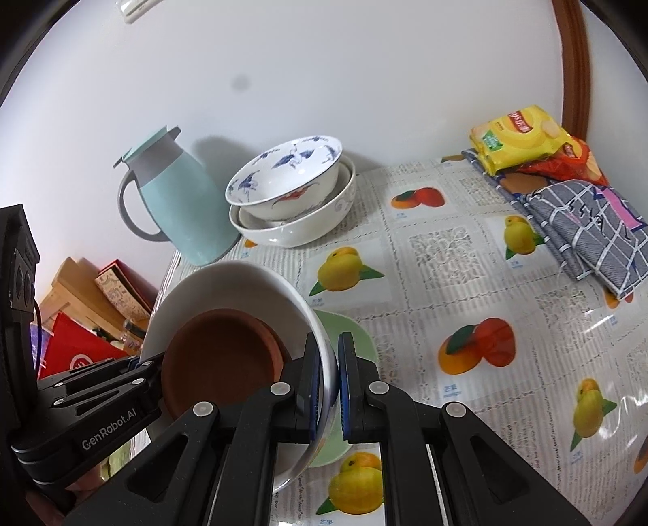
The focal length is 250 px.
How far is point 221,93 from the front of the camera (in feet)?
1.007

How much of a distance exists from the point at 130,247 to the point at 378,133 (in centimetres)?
67.3

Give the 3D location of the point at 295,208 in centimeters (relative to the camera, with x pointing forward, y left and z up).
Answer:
(29.9, 4.1, 8.4)

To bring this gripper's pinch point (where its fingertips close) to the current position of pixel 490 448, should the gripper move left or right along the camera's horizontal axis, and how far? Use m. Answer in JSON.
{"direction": "right", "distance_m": 0.044}

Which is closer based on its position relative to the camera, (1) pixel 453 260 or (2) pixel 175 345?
(2) pixel 175 345

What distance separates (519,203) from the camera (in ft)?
0.910

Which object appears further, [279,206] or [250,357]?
[279,206]

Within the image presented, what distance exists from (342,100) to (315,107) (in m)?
0.048

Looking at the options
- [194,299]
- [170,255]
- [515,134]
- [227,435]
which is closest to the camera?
[227,435]

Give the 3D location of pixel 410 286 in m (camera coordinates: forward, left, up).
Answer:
(0.267, -0.090, -0.012)

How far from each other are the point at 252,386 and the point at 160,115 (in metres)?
0.481

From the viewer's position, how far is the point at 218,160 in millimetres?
401

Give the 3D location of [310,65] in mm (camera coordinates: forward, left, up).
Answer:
(292, 30, 336)

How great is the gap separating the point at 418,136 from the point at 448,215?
194 millimetres

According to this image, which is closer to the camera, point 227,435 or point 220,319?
point 227,435

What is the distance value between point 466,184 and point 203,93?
469mm

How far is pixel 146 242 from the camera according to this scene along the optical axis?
0.519 m

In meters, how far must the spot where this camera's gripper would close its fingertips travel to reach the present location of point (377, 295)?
0.153

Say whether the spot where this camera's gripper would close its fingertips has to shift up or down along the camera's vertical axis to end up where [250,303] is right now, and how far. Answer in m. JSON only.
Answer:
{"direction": "up", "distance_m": 0.021}

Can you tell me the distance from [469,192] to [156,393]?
0.435 meters

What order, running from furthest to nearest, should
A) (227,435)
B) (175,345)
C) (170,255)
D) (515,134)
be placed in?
(170,255) > (515,134) > (175,345) > (227,435)

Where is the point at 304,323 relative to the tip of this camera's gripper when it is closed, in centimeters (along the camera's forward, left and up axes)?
(-0.4, 1.3, 1.2)

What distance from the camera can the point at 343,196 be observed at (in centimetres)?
29.3

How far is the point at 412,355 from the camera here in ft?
0.729

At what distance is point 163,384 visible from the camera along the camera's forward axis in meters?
0.101

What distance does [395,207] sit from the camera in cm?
35.2

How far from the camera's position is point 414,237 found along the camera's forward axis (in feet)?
0.999
